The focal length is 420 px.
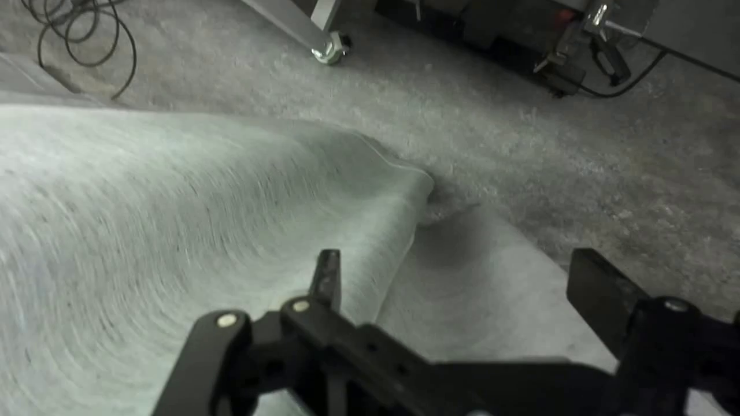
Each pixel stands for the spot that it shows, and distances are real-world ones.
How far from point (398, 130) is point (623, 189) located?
0.69 m

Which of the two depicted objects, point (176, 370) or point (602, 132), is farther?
point (602, 132)

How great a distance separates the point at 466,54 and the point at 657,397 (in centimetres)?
130.6

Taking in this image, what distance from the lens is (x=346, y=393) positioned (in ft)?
0.32

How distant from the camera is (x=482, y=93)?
1273 millimetres

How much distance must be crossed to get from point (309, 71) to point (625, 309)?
1335mm

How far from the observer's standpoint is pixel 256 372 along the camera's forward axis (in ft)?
0.37

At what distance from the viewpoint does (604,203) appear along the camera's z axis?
1.27 metres

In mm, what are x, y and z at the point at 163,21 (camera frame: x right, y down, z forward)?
(-695, -629, 1421)

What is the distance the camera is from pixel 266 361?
0.368 ft

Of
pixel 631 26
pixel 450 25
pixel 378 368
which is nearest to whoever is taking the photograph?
pixel 378 368

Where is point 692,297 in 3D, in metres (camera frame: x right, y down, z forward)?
(0.967, 0.269, 1.278)

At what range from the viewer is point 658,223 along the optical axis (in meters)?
1.26

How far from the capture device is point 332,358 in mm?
93

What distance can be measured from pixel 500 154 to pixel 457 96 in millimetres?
220

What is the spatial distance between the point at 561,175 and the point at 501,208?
0.20m

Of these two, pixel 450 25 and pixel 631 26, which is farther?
pixel 450 25

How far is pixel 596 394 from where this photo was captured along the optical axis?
86 mm

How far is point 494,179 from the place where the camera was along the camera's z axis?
131.1 cm

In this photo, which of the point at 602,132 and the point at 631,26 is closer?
the point at 631,26

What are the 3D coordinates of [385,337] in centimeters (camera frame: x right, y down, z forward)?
(0.3, 2.9, 9.5)

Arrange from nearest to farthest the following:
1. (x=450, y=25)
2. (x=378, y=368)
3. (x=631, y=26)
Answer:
(x=378, y=368) < (x=631, y=26) < (x=450, y=25)

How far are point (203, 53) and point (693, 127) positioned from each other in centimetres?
151.2
